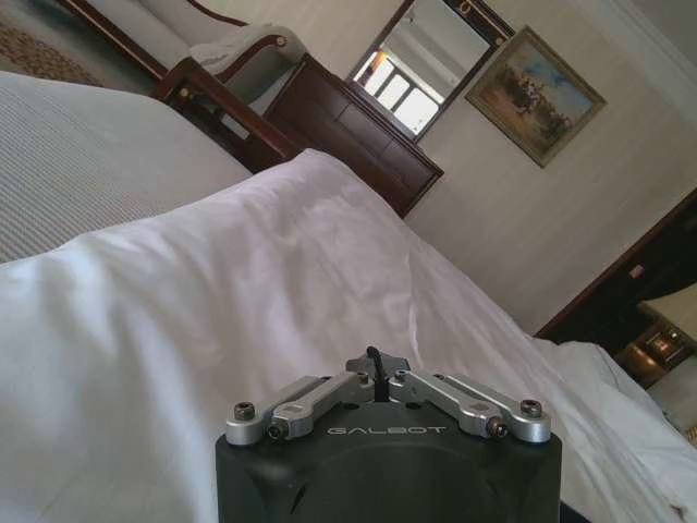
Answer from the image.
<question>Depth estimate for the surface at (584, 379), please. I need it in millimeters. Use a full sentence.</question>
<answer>The range from the camera to the surface at (584, 379) is 1250 mm.</answer>
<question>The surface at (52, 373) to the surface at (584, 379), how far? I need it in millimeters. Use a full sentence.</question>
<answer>The surface at (584, 379) lies at a distance from the surface at (52, 373) of about 1369 mm.</answer>
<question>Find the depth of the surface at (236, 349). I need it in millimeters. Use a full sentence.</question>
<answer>Along the camera's viewing axis, the surface at (236, 349) is 294 mm out.</answer>
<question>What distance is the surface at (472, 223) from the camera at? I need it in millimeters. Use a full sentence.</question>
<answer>The picture puts the surface at (472, 223) at a depth of 3384 mm.</answer>
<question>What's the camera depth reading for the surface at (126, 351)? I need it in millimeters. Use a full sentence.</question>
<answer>In camera coordinates, the surface at (126, 351) has a depth of 219 mm.</answer>
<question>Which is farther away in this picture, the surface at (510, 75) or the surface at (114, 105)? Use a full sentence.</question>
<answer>Of the surface at (510, 75) and the surface at (114, 105), the more remote from the camera is the surface at (510, 75).</answer>
